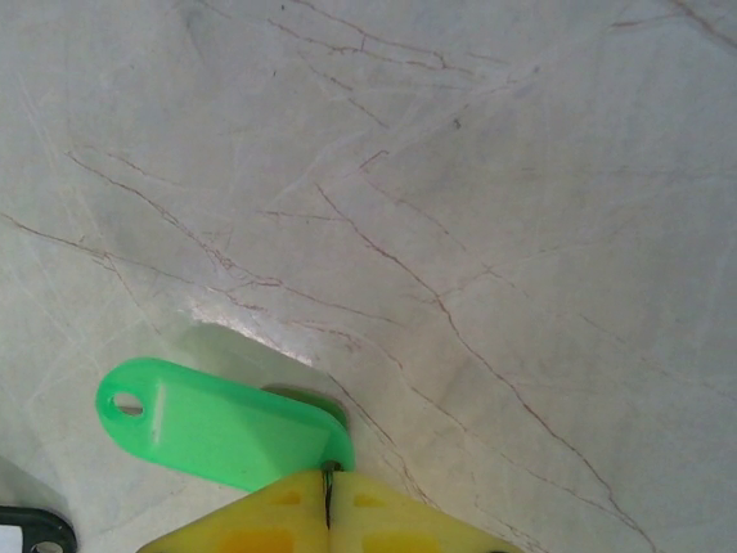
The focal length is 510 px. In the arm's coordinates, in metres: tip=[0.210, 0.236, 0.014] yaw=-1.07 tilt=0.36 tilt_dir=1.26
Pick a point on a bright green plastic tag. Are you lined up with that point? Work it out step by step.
Bright green plastic tag: at (203, 425)
Spot straight below the gripper: (334, 486)
Error right in the picture ≈ -0.022 m
Error up in the picture ≈ 0.014 m
Picture right, in the arm's axes = (cos(yaw), sin(yaw)) = (cos(-1.07), sin(-1.07)) = (0.480, -0.877)
Picture up, in the arm's axes = (-sin(yaw), cos(yaw)) = (0.877, 0.480)
Move = error right × picture right + error up × picture up = -0.022 × (0.480, -0.877) + 0.014 × (0.877, 0.480) = (0.002, 0.026) m
New position = tip + move = (0.210, 0.236) + (0.002, 0.026) = (0.212, 0.262) m
Distance to move = √(0.002² + 0.026²) = 0.026 m
Lined up (within 0.02 m)? 0.026 ≥ 0.02, so no
